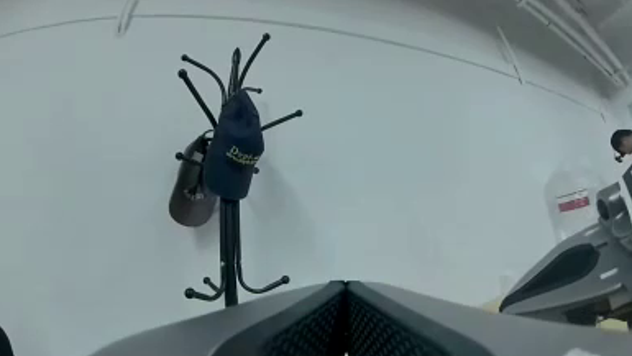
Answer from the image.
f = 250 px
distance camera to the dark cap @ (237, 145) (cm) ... 52.0
